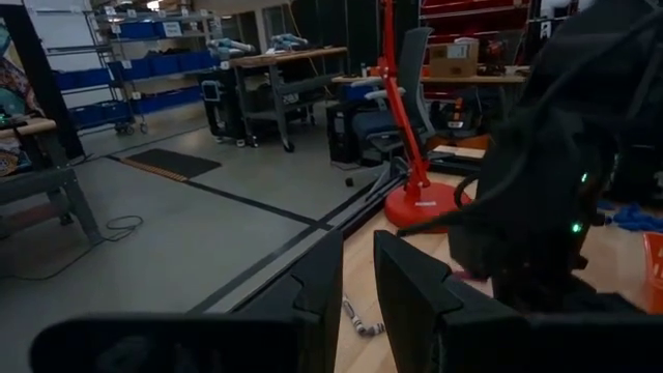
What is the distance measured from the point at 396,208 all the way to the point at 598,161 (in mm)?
368

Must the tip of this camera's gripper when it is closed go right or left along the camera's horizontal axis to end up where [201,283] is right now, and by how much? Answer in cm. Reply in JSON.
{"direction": "left", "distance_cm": 74.3}

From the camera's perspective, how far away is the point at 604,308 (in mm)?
237

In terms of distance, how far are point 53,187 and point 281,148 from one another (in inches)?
90.44

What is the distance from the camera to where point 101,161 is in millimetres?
4317

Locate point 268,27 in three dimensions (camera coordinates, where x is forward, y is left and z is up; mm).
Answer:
(5039, 979, 2450)

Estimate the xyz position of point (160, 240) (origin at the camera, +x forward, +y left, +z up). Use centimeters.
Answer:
(232.8, 121.1, -35.7)

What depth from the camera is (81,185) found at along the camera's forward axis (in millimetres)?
3508

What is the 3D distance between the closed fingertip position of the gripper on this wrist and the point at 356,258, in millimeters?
398

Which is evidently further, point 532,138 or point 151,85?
point 151,85

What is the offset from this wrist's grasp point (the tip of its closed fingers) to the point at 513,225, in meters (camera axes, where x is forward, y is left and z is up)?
(0.119, -0.113, -0.005)

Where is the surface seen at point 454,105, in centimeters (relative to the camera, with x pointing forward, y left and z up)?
(260.3, -93.8, 65.8)

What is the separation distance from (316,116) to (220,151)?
1.64 metres

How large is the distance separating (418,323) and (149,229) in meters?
2.80

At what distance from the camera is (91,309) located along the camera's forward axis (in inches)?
68.02

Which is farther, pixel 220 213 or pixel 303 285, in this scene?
pixel 220 213

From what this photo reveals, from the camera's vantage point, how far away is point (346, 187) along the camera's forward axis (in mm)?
2888

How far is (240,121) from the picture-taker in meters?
4.37

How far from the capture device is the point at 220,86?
4272 mm

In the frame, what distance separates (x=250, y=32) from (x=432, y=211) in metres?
5.41

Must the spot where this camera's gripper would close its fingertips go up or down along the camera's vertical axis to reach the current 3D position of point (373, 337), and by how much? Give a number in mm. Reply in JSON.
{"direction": "down", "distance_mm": 142}

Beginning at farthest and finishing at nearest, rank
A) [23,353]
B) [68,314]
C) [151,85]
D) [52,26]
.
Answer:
[151,85] > [52,26] > [68,314] > [23,353]

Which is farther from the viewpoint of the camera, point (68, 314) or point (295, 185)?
point (295, 185)

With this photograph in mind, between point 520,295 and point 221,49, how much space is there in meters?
4.62

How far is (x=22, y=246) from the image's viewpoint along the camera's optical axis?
241.4cm

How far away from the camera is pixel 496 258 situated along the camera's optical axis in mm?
256

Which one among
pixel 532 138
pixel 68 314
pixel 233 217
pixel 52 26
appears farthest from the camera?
pixel 52 26
